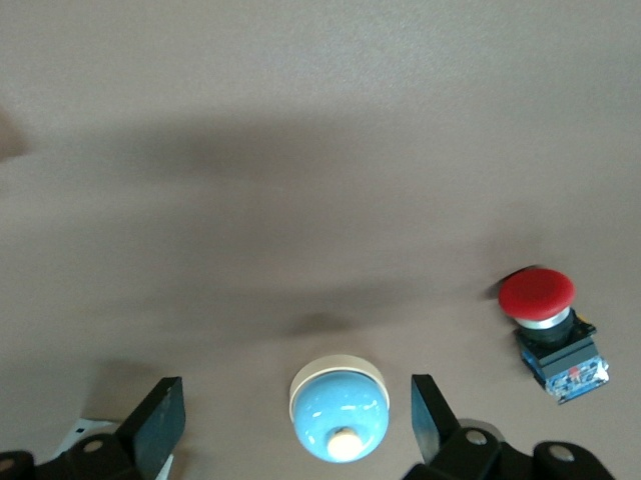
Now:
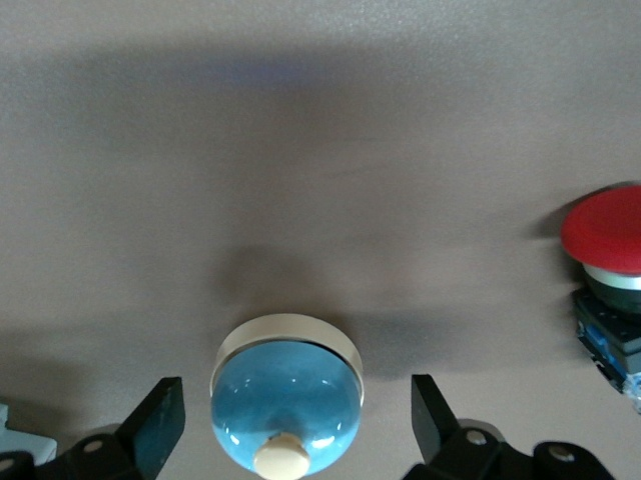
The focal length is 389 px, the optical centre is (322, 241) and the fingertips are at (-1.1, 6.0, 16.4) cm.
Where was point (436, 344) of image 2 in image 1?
[433, 369]
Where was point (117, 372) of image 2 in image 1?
[223, 402]
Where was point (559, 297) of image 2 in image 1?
[506, 334]
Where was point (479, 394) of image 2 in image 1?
[463, 402]
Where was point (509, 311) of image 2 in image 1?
[476, 345]
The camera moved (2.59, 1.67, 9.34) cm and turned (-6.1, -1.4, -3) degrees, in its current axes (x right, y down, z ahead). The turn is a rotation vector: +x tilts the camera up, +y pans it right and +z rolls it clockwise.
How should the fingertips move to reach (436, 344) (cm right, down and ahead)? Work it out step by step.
Same point in image 1: (433, 369)
Lens distortion: small, but there's too little parallax to triangulate reliably
Estimated depth ≈ 16.1 cm
Right of the camera = (x − centre x) × depth / focal length = (436 − 322) × 16.1 / 389 = 4.7 cm
Down from the camera = (y − centre y) × depth / focal length = (344 − 241) × 16.1 / 389 = 4.3 cm
From the fingertips = (right, down, depth) − fingertips = (4.7, 4.3, 16.1) − (-1.1, 6.0, 16.4) = (5.8, -1.7, -0.3) cm
Between the fingers? no
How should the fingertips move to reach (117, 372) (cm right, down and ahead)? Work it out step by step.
Same point in image 1: (223, 402)
Lens distortion: small
With the camera's turn undone = (223, 402) rotated by (6.1, 1.4, 3) degrees = (230, 350)
Shift in x = 230 − 117 = 113 px
Pixels from centre = 230 − 322 = -92 px
Depth = (focal length × move right − pixels from centre × move ahead) / shift = (389 × 2.59 − (-92) × 9.34) / 113 = (1007.51 − (-859.28)) / 113 = 1866.79 / 113 = 16.5 cm
Right of the camera = (x − centre x) × depth / focal length = (117 − 322) × 16.5 / 389 = -8.7 cm
Down from the camera = (y − centre y) × depth / focal length = (372 − 241) × 16.5 / 389 = 5.6 cm
From the fingertips = (right, down, depth) − fingertips = (-8.7, 5.6, 16.5) − (-1.1, 6.0, 16.4) = (-7.6, -0.4, 0.1) cm
Between the fingers? no
